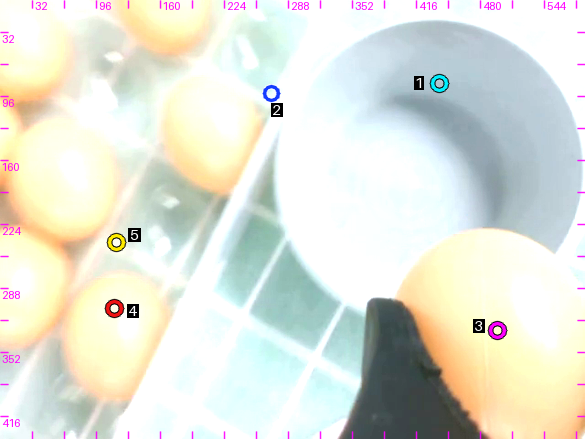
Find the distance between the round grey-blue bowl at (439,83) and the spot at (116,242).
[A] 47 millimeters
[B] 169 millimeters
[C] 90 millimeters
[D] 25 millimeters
B

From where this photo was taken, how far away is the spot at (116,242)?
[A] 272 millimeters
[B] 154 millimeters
A

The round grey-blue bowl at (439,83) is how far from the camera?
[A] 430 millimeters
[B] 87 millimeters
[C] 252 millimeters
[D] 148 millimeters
C

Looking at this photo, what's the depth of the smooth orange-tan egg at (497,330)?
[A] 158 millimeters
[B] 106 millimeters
B

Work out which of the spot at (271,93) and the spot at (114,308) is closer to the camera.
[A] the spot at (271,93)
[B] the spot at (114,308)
B

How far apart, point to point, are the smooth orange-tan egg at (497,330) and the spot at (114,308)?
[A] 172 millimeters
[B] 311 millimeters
A

